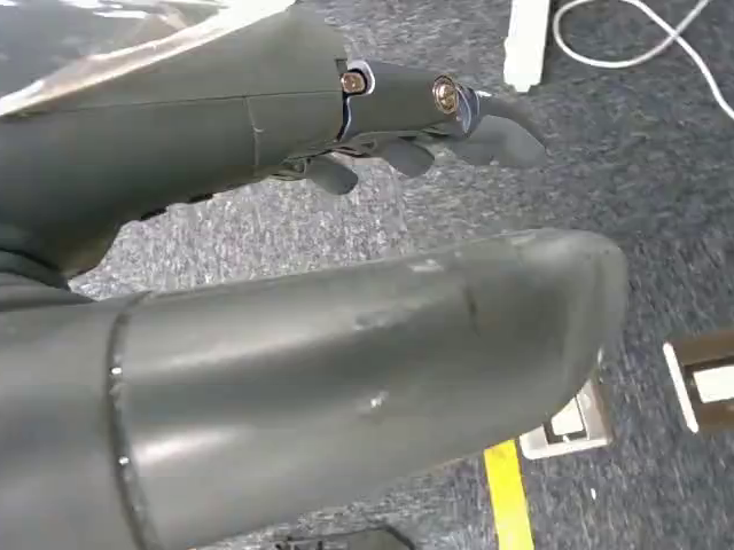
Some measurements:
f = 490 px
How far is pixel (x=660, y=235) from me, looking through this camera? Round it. ~65 cm
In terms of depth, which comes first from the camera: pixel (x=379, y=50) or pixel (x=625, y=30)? pixel (x=625, y=30)
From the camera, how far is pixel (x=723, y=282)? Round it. ~62 cm
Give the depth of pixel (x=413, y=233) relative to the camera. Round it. ~77 cm
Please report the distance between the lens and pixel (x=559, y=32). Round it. ~77 cm
